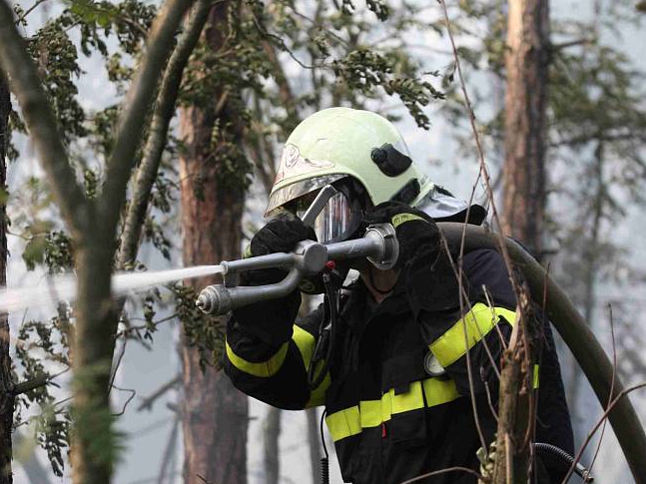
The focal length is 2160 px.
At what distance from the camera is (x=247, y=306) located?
6864mm

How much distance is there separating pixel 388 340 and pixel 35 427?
4.35 metres

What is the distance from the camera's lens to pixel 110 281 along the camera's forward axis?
9.04 feet

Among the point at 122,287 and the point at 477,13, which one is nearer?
the point at 122,287

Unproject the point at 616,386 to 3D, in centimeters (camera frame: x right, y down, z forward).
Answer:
(85, 42, 625)

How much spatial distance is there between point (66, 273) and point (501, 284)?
3916mm

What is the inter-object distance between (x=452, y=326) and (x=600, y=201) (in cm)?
2780

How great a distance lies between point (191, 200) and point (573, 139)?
12.8 metres

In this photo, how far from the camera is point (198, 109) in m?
15.1

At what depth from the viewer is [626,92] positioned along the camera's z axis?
30.0 m

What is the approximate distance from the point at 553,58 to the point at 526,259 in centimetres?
1659

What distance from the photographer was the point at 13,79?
9.10 ft

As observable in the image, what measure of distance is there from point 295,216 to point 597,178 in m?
28.8

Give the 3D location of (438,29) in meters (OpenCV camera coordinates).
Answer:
(1.12, -2.06, 20.93)

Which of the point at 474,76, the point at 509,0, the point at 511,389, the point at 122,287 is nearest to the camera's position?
the point at 511,389

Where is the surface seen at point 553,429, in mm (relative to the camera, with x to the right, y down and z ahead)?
(695, 565, 6498)

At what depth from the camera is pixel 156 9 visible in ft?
37.9

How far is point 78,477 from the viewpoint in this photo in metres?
2.72

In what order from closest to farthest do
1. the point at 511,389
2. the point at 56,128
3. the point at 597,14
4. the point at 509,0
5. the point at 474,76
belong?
the point at 56,128 < the point at 511,389 < the point at 509,0 < the point at 597,14 < the point at 474,76

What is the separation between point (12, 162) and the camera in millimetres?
10962

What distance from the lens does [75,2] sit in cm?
446

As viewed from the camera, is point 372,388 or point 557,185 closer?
point 372,388

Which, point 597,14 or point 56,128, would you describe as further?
point 597,14
